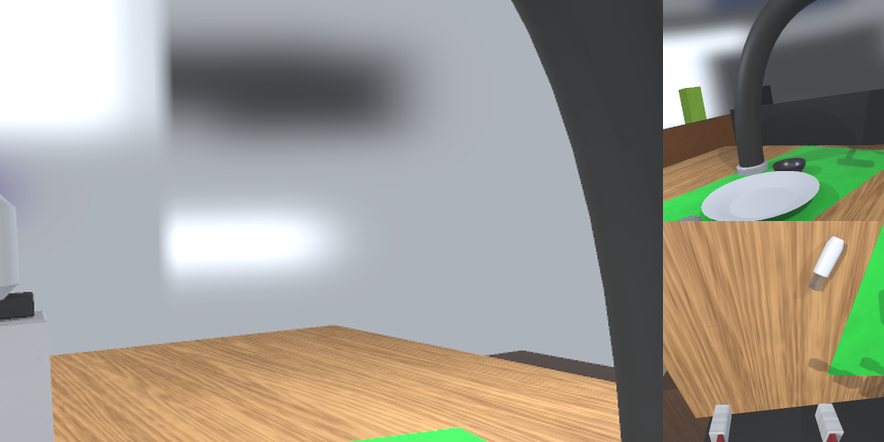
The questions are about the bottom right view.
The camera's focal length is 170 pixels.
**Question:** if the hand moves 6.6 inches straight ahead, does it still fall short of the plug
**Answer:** No

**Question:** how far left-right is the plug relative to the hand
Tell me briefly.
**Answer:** Just about 2.2 inches to the right.

